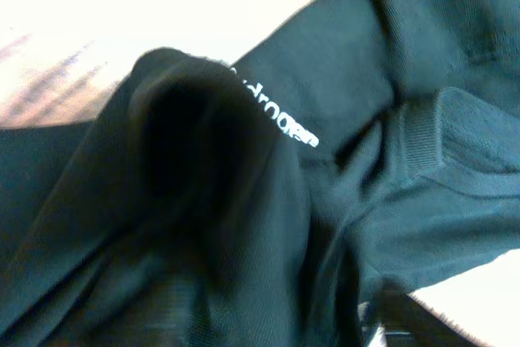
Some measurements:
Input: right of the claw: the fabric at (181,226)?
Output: No
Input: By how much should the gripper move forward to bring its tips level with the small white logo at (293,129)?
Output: Around 7.6 centimetres
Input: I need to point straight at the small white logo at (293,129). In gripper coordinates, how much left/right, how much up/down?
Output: Right by 0.7 centimetres / up by 2.4 centimetres
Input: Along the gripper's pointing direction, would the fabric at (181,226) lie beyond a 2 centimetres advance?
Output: Yes
